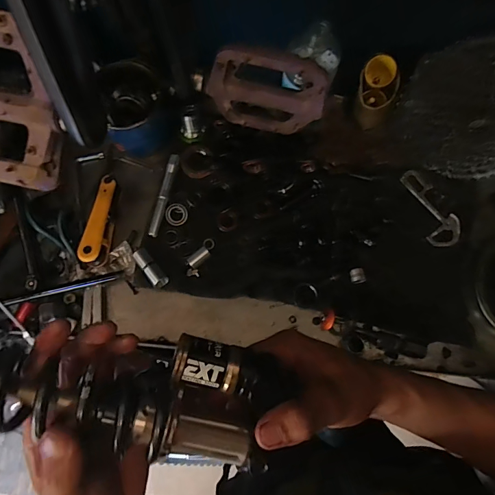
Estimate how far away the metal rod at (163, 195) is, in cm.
57.2
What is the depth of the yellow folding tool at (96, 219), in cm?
54.7
